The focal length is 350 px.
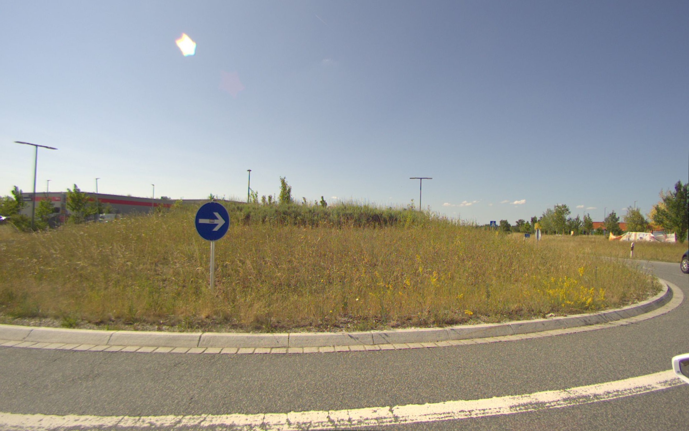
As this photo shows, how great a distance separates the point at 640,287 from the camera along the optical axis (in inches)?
303

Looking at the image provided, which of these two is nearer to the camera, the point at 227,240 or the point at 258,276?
the point at 258,276

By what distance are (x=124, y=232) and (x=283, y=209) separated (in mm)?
4558

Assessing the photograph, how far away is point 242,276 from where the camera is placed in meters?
6.87

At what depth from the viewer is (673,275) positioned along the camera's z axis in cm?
1111

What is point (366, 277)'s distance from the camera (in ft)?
23.4

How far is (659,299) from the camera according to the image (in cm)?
706

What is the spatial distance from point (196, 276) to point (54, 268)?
2539 mm

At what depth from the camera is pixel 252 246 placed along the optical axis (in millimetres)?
7505

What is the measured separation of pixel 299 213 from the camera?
1157 cm

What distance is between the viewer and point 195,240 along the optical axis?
28.1 ft

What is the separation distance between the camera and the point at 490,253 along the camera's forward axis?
9.26 meters

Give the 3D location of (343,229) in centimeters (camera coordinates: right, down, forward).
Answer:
(-10, 32, 1043)

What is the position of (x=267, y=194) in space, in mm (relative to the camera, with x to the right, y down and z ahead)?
(-4169, -1218, 18584)

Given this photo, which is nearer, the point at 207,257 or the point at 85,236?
the point at 207,257

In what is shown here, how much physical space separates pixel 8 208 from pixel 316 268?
229 feet

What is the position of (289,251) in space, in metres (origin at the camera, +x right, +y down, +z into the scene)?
(-1.36, 0.75, 8.33)

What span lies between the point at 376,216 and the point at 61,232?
1044 centimetres

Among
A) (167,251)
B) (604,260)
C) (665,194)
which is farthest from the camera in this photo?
(665,194)

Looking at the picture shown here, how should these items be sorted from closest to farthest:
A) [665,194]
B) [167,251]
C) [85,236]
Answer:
[167,251]
[85,236]
[665,194]

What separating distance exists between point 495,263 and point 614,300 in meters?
2.51

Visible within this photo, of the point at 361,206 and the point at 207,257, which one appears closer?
the point at 207,257

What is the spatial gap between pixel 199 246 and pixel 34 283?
300 cm
